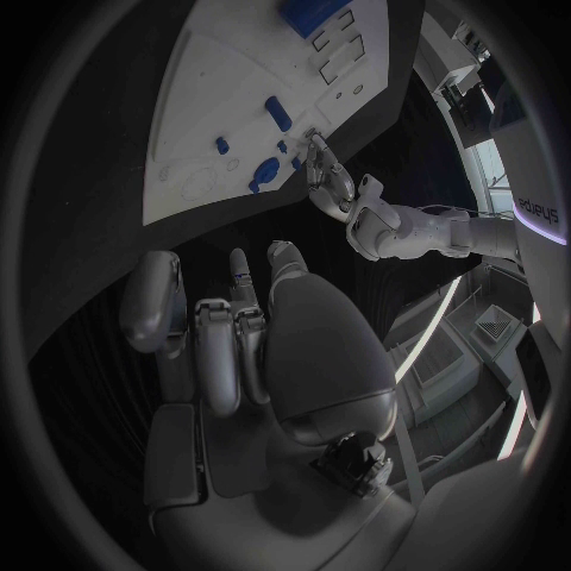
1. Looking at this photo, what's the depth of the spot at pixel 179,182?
17.9 cm
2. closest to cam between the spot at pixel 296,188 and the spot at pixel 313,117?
the spot at pixel 313,117
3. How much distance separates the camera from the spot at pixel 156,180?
14.5 cm
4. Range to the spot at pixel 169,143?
10.9 cm
